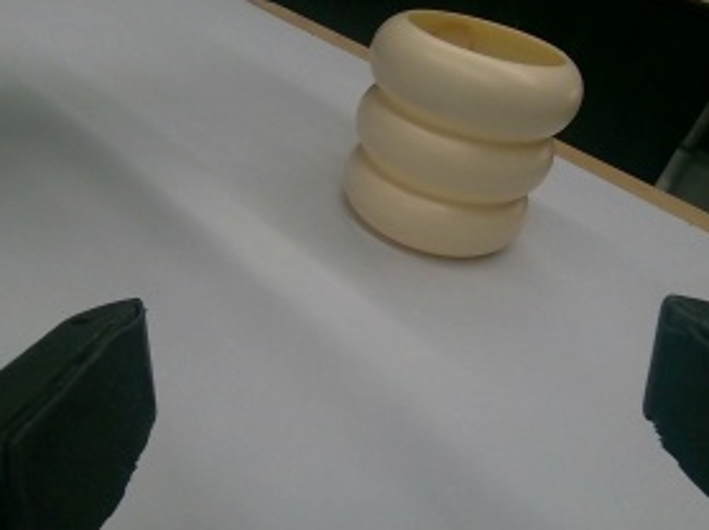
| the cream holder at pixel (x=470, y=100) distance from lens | 233 millimeters |
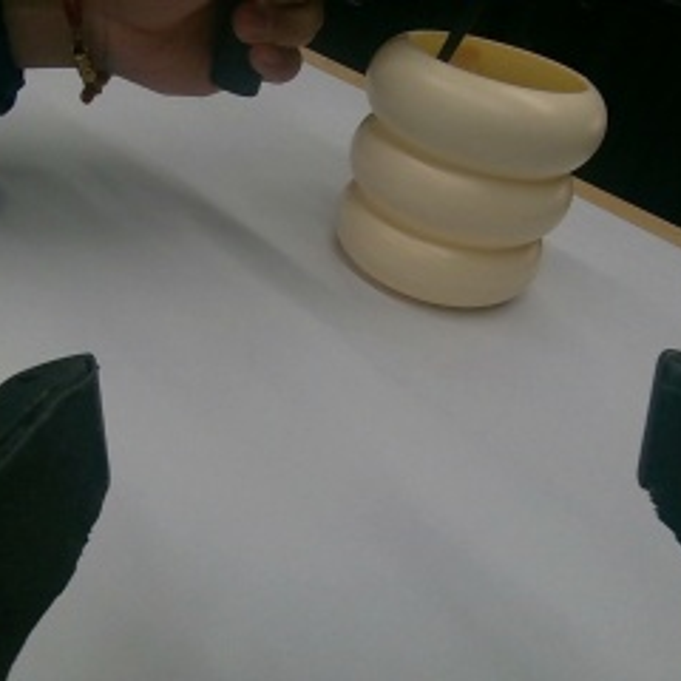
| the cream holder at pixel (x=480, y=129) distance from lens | 231 millimeters |
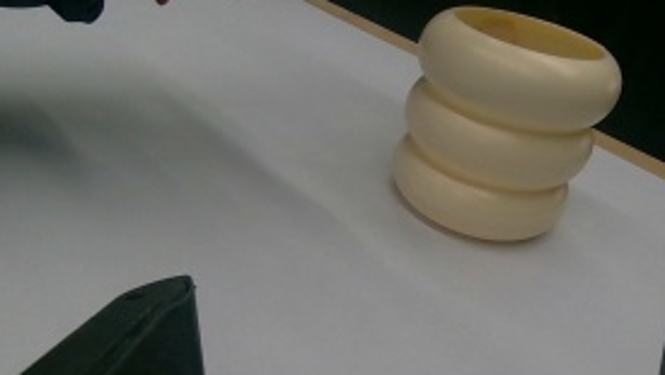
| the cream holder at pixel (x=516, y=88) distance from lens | 232 millimeters |
